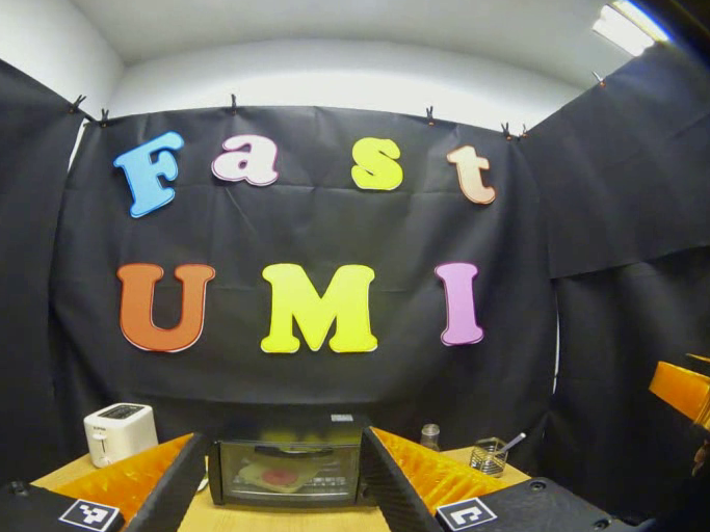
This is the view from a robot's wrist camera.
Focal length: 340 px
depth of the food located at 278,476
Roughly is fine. 50 cm
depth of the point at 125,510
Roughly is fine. 5 cm
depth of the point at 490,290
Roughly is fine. 105 cm
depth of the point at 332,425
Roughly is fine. 61 cm
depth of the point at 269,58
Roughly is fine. 143 cm
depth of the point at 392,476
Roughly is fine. 10 cm
